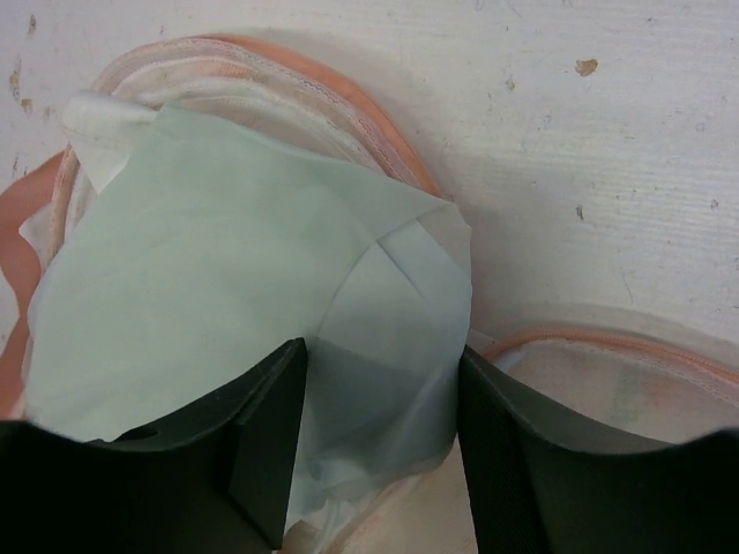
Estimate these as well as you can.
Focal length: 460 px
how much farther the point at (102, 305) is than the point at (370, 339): 2.3 centimeters
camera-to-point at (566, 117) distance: 15.1 centimeters
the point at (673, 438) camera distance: 15.3 centimeters
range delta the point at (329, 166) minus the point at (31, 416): -3.2 centimeters
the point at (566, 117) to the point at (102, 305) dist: 17.2 centimeters
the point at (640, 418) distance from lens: 15.6 centimeters
